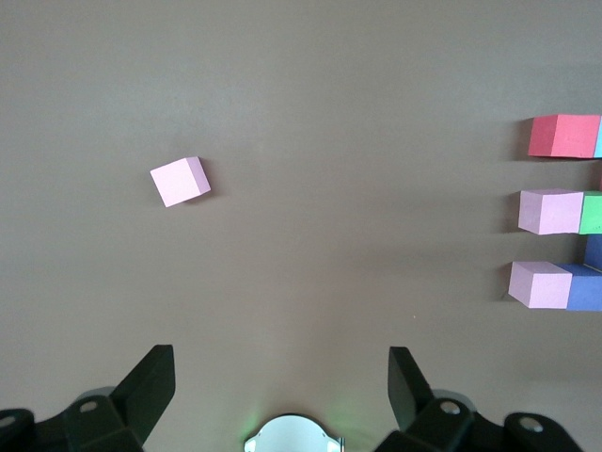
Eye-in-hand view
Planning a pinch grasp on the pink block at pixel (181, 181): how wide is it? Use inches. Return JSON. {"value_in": 3.0}
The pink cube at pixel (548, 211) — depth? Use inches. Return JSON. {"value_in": 21.7}
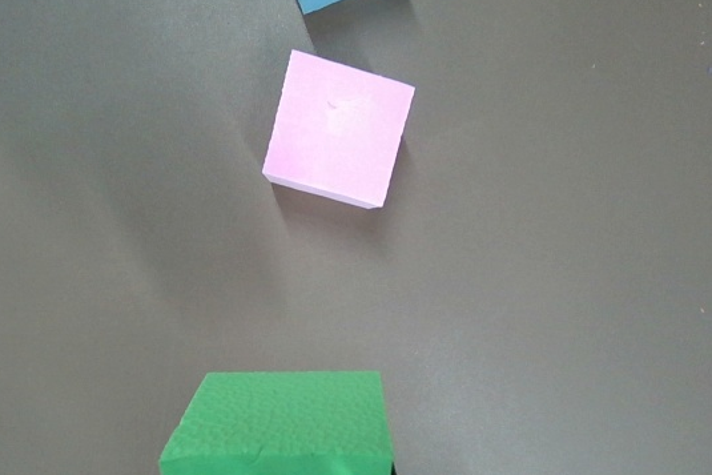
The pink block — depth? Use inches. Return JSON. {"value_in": 9.9}
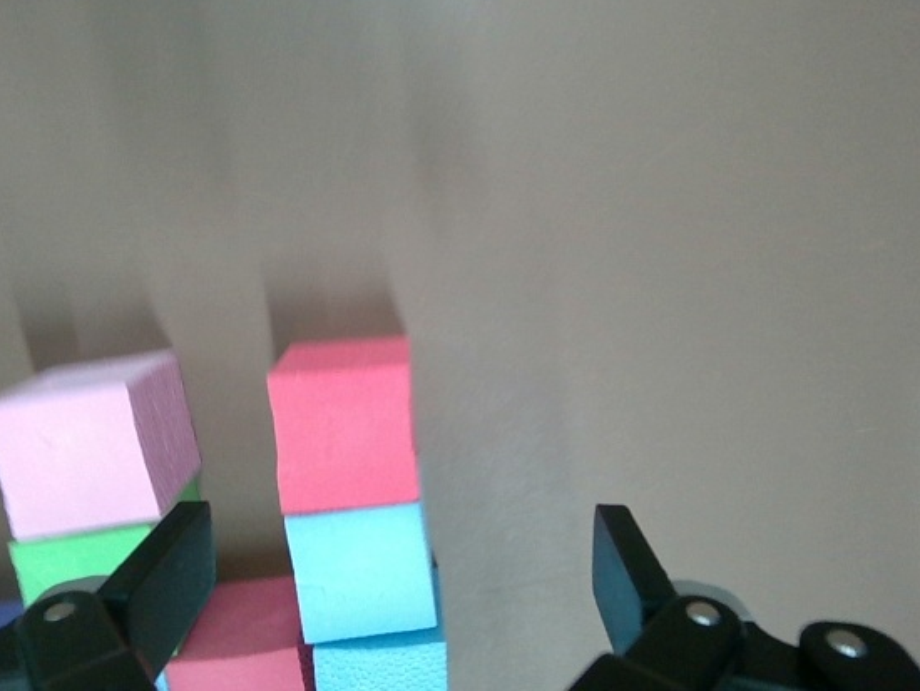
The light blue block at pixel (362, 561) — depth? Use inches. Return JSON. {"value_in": 10.8}
